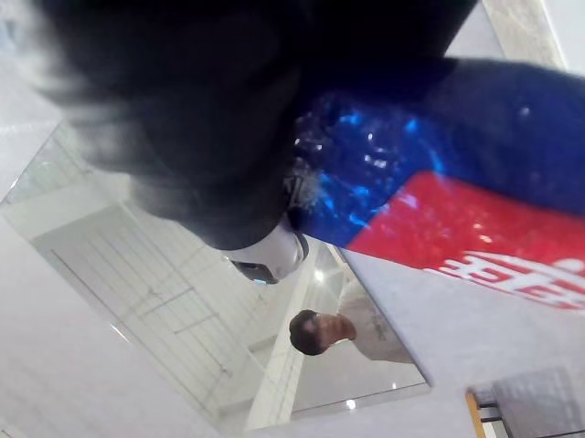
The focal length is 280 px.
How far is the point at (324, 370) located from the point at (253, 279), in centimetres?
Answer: 70.2 cm
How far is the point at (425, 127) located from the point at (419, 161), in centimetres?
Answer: 0.9 cm
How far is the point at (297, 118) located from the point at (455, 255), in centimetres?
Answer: 5.6 cm
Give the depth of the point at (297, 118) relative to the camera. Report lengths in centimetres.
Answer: 7.2 cm
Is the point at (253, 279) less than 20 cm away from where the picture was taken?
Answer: yep
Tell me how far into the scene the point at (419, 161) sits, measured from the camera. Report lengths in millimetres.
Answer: 69 mm
